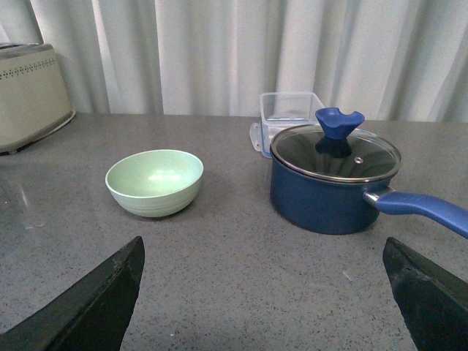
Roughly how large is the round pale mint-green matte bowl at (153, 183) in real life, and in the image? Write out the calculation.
True span ≈ 12.5 cm
Edges: (106, 183), (200, 183)
Span in pixels = 200 - 106 = 94 px
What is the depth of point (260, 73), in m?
0.71
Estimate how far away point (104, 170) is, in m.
0.52
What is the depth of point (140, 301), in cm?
29.3
